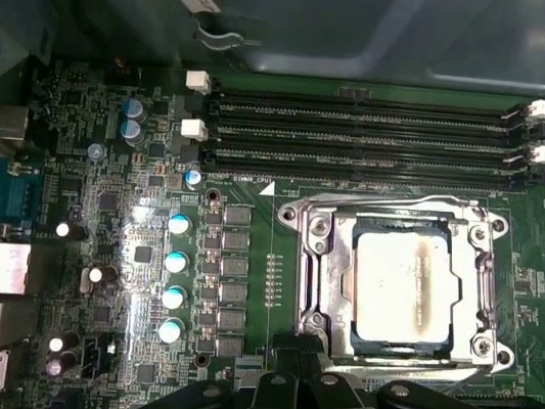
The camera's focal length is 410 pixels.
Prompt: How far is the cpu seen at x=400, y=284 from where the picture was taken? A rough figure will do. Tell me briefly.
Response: The distance from the camera to the cpu seen at x=400, y=284 is 17 cm.

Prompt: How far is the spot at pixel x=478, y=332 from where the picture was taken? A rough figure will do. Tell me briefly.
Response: The distance from the camera to the spot at pixel x=478, y=332 is 17 cm.

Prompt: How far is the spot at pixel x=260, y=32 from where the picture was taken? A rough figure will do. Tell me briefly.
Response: The distance from the camera to the spot at pixel x=260, y=32 is 16 cm.

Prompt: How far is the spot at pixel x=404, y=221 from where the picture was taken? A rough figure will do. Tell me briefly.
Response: The distance from the camera to the spot at pixel x=404, y=221 is 17 cm.

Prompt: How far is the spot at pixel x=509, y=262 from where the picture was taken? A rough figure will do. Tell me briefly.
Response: The distance from the camera to the spot at pixel x=509, y=262 is 18 cm.

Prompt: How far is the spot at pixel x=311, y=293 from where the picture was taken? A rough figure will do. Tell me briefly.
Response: The distance from the camera to the spot at pixel x=311, y=293 is 17 cm.

